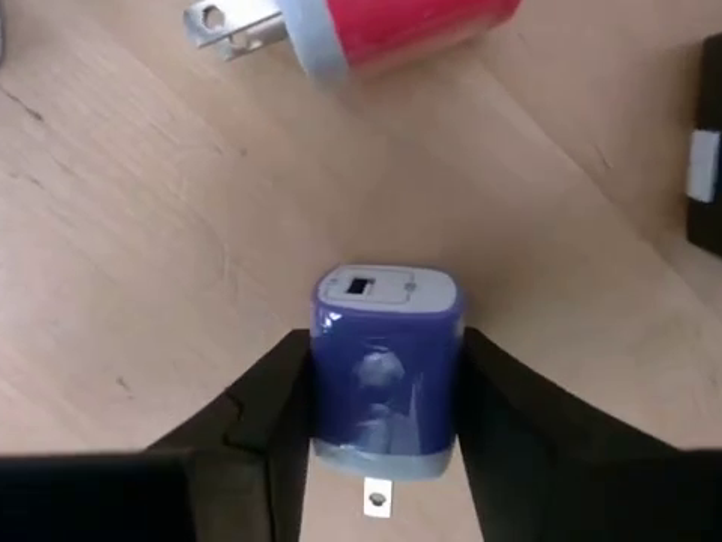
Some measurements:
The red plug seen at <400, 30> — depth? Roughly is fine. Roughly 7 centimeters
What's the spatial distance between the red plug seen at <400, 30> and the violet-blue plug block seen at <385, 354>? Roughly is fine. Roughly 5 centimeters
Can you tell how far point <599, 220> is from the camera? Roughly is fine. Roughly 10 centimeters
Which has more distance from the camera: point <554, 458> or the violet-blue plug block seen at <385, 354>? The violet-blue plug block seen at <385, 354>
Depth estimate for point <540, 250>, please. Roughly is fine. Roughly 10 centimeters
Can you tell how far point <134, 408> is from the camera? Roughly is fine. Roughly 12 centimeters
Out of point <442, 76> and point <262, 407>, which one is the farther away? Point <442, 76>
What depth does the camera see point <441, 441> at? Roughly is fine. Roughly 9 centimeters
